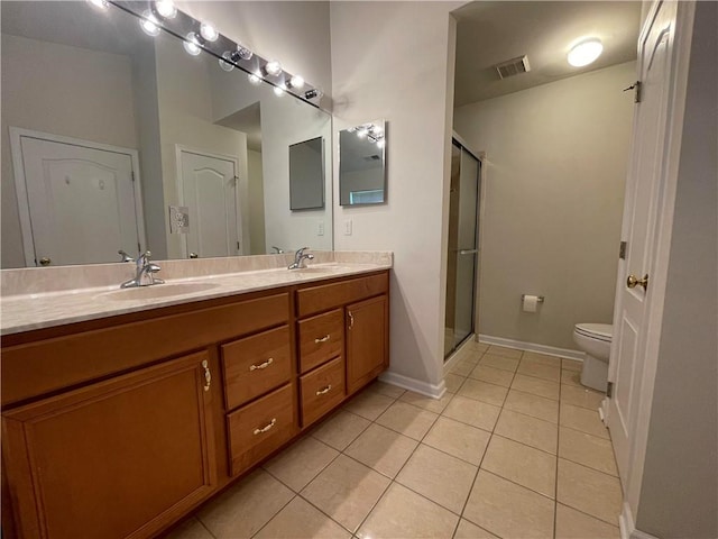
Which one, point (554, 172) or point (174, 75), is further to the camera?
point (554, 172)

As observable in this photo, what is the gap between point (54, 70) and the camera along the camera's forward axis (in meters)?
1.01

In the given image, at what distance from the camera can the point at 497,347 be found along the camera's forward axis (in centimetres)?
266

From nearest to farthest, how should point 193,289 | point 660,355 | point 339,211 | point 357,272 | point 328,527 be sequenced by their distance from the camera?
point 660,355 < point 328,527 < point 193,289 < point 357,272 < point 339,211

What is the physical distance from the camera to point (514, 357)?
2.44 m

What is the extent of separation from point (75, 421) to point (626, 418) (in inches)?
76.5

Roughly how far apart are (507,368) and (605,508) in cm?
119

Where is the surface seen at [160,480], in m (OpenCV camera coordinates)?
(-0.61, 0.65, 0.88)

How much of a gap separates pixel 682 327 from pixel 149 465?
1600mm

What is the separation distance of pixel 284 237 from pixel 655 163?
183 centimetres

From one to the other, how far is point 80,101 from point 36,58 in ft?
0.47

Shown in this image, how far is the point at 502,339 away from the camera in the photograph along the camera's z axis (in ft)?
8.81

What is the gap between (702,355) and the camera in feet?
2.58

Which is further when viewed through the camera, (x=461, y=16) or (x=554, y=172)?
(x=554, y=172)

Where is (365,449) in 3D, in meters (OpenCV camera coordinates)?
(0.03, 0.89, 1.40)

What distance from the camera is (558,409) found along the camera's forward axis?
5.58 ft

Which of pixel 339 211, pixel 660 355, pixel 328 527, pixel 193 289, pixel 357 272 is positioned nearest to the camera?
pixel 660 355

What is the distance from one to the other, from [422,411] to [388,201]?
1330 millimetres

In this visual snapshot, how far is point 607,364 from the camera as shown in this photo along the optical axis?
188 centimetres

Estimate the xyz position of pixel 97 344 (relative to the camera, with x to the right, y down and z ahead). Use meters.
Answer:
(-0.68, 0.19, 0.73)

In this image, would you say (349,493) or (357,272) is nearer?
(349,493)

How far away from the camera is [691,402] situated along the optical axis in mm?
807

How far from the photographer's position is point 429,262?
5.86 feet
